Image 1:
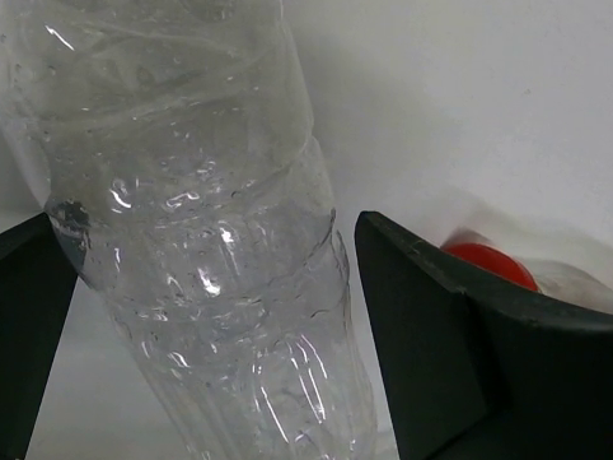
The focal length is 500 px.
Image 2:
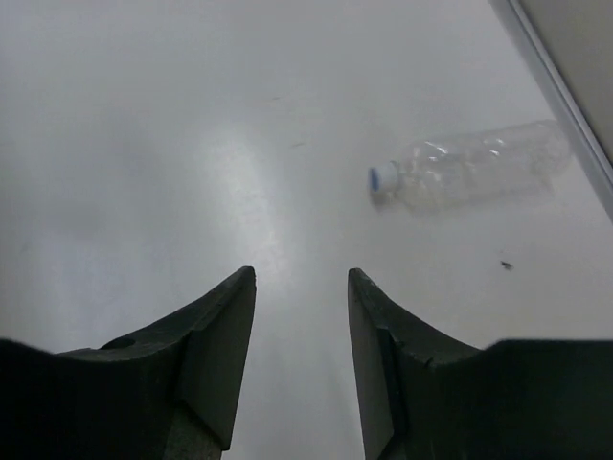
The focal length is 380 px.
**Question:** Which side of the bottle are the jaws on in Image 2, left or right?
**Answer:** left

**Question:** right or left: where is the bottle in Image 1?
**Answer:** left

